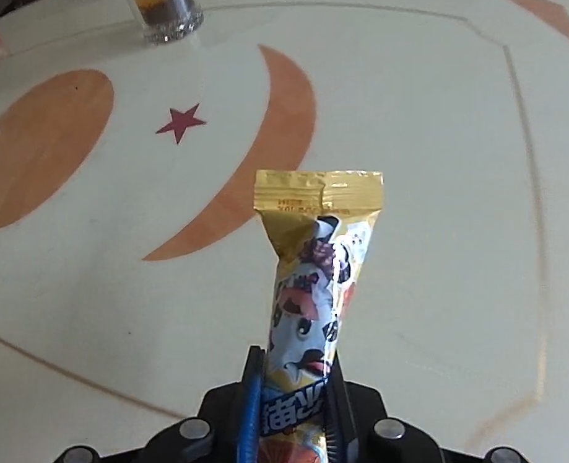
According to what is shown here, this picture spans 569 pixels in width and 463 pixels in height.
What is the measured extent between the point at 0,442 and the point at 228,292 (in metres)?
0.196

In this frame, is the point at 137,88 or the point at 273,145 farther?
the point at 137,88

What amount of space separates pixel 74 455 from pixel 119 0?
0.544 m

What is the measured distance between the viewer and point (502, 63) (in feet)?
0.834

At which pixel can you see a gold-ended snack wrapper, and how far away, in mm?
(315, 302), 100 mm

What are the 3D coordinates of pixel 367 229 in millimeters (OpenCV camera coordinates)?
(25, -1, 112)

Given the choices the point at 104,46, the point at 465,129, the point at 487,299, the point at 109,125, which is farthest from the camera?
the point at 104,46

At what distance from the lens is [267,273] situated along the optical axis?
0.201 m

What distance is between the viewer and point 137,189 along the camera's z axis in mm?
243

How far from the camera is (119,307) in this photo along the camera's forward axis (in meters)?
0.205

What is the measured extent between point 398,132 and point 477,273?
103 mm

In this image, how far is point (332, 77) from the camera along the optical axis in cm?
26.5

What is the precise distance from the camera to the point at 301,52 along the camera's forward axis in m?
0.284

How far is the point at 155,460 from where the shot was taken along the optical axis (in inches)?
2.46

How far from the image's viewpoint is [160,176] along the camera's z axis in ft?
0.804

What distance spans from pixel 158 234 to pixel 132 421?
0.111 m

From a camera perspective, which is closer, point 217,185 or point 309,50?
point 217,185

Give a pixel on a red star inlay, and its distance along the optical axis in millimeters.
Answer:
[180,123], 267 millimeters

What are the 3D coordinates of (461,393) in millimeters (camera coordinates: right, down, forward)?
(85, 77, 156)
